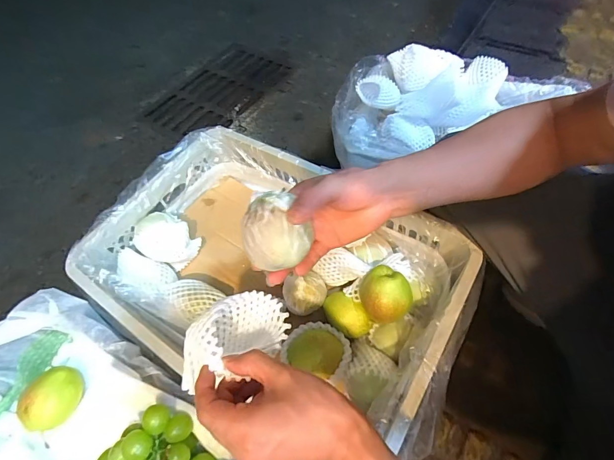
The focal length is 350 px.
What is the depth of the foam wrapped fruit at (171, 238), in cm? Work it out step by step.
Endpoints: (135, 226), (198, 254)
Real size ≈ 12.2 cm
Size in pixels = √((198 - 135)² + (254 - 226)²) = 69 px
Distance from the camera = focal length × real size / size in pixels = 350 × 12.2 / 69 = 61.9 cm
